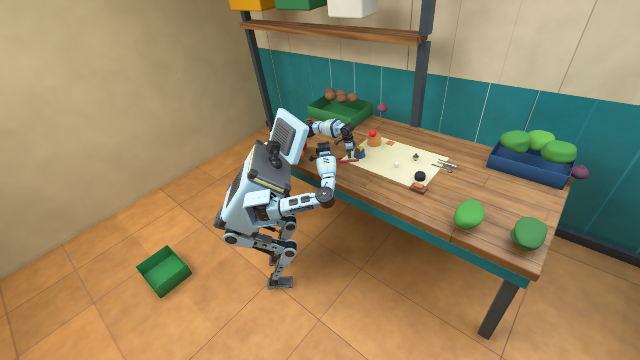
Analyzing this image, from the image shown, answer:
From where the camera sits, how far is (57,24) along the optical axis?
7.584ft

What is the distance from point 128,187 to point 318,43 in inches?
98.77

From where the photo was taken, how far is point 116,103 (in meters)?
2.796

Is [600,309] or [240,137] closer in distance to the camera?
[600,309]

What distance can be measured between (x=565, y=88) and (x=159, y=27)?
11.083 feet

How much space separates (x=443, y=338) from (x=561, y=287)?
934mm

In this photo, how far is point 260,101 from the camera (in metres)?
4.070

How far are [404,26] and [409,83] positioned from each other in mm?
447

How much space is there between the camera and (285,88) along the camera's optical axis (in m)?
3.640

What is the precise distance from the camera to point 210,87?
344.9 centimetres

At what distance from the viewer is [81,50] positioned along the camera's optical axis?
97.36 inches

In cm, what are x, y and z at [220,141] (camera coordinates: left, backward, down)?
(129.3, -381.0, -50.0)

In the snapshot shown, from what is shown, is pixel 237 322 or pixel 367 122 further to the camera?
pixel 367 122

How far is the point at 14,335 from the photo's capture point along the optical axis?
217.3 cm

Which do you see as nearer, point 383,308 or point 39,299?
point 383,308

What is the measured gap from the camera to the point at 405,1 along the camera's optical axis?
7.149ft

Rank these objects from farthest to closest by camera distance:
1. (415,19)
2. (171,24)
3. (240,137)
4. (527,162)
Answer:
(240,137) → (171,24) → (415,19) → (527,162)

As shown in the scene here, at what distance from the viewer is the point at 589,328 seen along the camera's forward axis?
1800mm

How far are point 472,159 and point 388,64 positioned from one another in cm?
114.3

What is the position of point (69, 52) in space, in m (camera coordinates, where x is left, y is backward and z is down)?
(2.069, -2.421, -1.053)

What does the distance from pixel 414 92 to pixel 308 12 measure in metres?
1.410

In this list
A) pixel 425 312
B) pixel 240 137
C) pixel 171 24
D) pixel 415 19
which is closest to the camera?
pixel 425 312

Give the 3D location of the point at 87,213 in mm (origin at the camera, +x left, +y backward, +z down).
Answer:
(2330, -2938, 336)
